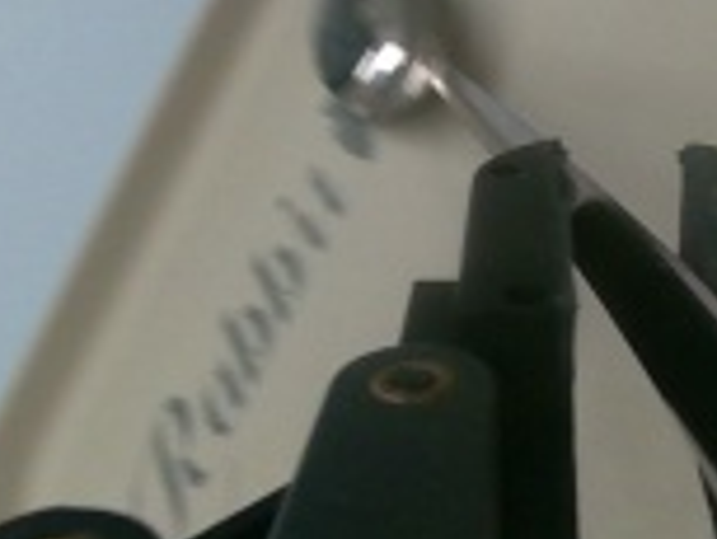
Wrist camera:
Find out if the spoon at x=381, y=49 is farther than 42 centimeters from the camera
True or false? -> false
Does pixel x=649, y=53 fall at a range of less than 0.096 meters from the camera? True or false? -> false
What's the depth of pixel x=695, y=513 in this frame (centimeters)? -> roughly 14.0 centimeters
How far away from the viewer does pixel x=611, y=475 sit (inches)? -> roughly 5.9 inches
